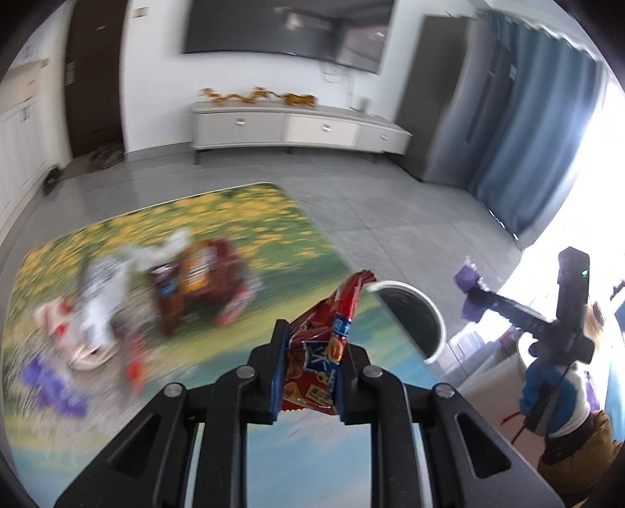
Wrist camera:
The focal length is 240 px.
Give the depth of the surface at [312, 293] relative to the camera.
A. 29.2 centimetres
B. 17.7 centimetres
A. 29.2 centimetres
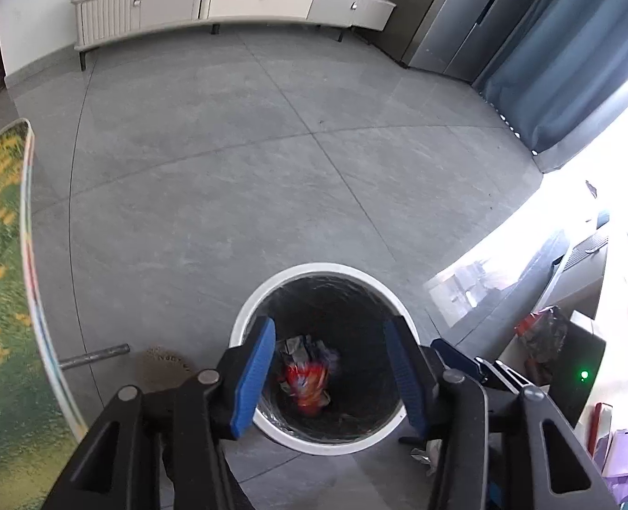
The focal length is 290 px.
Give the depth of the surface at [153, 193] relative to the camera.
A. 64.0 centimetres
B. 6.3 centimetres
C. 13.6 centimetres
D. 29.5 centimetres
A. 64.0 centimetres
